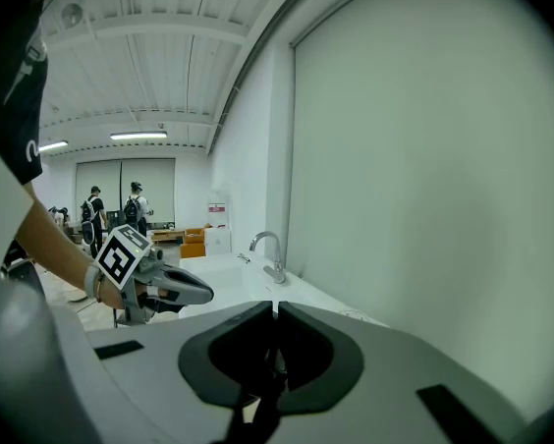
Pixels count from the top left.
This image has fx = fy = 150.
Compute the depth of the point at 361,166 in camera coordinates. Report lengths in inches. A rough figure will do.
21 inches
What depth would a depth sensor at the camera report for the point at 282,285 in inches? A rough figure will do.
27 inches
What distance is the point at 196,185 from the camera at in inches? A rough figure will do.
167 inches
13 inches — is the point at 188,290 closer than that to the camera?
Yes
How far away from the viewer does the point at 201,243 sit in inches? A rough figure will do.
85 inches
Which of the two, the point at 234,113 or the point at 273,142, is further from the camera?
The point at 234,113
